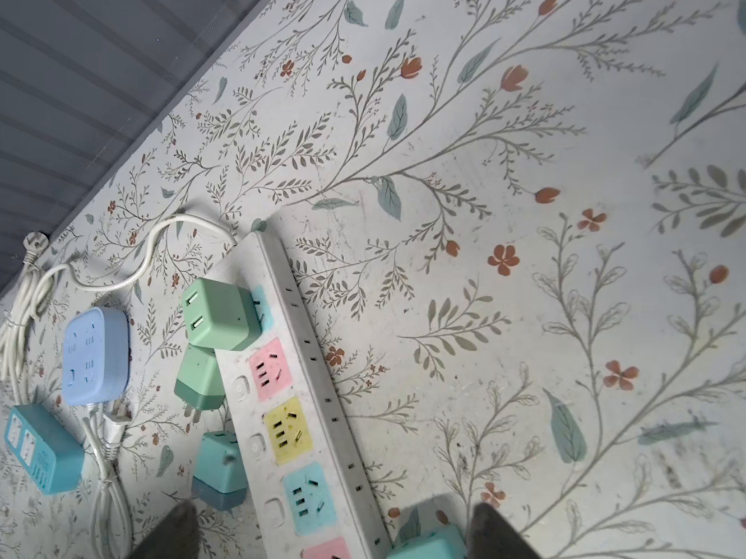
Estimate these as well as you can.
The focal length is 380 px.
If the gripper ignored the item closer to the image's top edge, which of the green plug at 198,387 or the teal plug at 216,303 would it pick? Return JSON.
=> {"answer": "the green plug"}
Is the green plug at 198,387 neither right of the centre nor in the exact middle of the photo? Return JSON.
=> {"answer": "yes"}
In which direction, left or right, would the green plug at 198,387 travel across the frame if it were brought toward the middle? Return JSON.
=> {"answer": "right"}
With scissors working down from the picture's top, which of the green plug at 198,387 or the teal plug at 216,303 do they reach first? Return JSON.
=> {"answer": "the teal plug"}
